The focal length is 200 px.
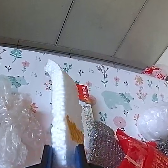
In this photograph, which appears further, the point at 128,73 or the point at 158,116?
the point at 128,73

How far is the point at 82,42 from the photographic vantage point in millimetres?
1150

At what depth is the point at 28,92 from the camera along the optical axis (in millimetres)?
258

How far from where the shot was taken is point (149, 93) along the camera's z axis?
0.375 metres

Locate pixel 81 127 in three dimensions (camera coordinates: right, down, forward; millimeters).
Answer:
(-2, 34, 150)

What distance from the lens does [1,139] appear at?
0.590 feet

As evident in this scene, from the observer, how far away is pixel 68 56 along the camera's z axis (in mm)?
1197

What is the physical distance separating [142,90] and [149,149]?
6.87 inches

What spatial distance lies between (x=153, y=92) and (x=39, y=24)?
2.563ft

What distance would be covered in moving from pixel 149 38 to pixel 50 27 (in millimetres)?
648

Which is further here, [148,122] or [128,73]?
[128,73]

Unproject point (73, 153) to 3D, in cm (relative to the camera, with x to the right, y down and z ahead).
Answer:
(-0.7, 4.5, 12.2)

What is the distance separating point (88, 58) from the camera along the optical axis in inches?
49.37

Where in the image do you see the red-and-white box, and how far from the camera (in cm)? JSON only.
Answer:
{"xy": [87, 105], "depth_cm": 25.3}

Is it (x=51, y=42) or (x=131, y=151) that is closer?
(x=131, y=151)

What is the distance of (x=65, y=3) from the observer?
93.4 cm

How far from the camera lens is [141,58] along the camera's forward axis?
1.355 meters

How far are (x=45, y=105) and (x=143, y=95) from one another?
0.199 m
